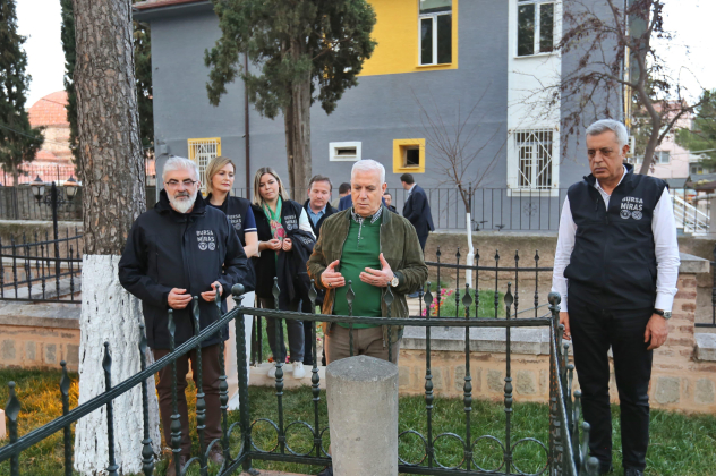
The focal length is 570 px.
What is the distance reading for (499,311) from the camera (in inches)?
312

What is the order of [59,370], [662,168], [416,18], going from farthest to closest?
[662,168] → [416,18] → [59,370]

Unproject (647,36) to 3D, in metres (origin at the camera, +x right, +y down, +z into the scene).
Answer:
(5.01, -3.48, 9.83)

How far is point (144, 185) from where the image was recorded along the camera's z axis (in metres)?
4.09

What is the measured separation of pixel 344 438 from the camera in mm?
2607

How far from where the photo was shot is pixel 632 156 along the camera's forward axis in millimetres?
14727

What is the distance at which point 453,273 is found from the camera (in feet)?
37.9

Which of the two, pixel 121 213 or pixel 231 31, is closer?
pixel 121 213

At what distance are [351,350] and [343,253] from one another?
611mm

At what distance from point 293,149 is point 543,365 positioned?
8144 mm

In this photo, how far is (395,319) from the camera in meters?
3.05

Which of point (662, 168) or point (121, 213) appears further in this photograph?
point (662, 168)

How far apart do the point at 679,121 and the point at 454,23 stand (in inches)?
216

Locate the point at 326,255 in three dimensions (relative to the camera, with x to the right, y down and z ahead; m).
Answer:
(-0.19, 0.11, 3.50)

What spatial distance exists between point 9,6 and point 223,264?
19.7 meters

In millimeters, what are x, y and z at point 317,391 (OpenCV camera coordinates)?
(-223, 854, 3176)

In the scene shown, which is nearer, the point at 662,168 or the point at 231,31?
the point at 231,31

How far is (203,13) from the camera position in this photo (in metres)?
16.2

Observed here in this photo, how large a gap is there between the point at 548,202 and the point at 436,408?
9467mm

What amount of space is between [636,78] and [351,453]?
12592 millimetres

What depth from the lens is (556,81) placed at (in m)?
13.0

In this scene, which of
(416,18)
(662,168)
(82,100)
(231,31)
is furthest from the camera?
(662,168)

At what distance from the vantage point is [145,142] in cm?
2002
